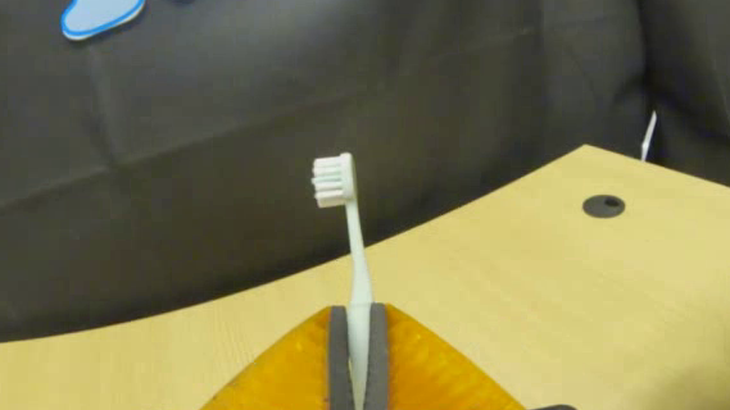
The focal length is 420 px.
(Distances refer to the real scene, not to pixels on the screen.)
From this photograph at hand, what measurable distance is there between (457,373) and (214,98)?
48.1 centimetres

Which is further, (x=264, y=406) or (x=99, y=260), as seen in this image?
(x=99, y=260)

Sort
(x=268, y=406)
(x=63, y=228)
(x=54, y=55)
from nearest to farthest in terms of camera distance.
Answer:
(x=268, y=406) < (x=54, y=55) < (x=63, y=228)

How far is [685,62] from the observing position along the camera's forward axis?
1.883 ft

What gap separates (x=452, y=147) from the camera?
0.59m

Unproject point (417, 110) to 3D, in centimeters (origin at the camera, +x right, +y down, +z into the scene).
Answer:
(7.6, -15.0, 55.9)

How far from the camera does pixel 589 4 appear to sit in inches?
22.68

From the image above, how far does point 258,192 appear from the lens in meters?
0.53

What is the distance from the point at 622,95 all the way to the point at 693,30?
0.739 feet

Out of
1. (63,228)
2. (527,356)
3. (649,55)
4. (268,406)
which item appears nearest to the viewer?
(268,406)

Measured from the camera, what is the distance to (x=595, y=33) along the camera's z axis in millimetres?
605

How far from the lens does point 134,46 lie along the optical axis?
1.387 ft

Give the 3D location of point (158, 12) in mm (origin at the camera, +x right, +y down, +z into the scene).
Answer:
(-270, -270, 419)

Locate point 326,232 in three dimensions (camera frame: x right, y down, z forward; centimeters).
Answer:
(-5.4, 4.6, 57.9)

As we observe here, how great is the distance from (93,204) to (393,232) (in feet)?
1.42

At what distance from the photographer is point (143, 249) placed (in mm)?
497

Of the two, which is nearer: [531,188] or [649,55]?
[531,188]

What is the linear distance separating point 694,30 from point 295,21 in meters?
0.74

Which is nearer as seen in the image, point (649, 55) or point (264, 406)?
point (264, 406)

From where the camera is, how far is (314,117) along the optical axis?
0.52m

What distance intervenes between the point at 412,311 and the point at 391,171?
0.26 meters

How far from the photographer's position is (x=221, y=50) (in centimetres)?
45.9

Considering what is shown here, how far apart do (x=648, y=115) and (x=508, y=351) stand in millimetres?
736
